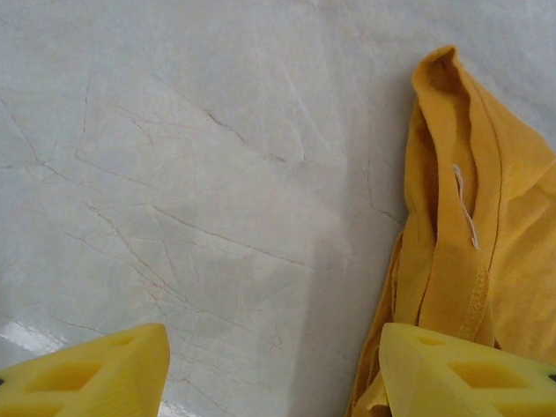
(1) Is the point at [185, 177] more distant from the camera than 38cm?
a. Yes
b. No
Solution: b.
(2) For this image, is the point at [22, 68] less than 7.2cm away from the camera?
a. Yes
b. No
Solution: b.
(3) I want to know how far the point at [418, 250] is from the camera.
a. 80cm
b. 18cm
c. 38cm
d. 9cm
Solution: b.
(4) Could you estimate how far the point at [447, 276] is from the camera?
a. 5cm
b. 9cm
c. 17cm
Solution: c.
(5) How far back from the lens is the point at [544, 242]?
a. 21cm
b. 30cm
c. 14cm
Solution: a.
(6) Depth of the point at [318, 368] from the viewer?
a. 18cm
b. 12cm
c. 8cm
d. 6cm
Solution: a.
(7) How far away from the viewer does the point at [304, 40] sit?
a. 19cm
b. 35cm
Solution: a.
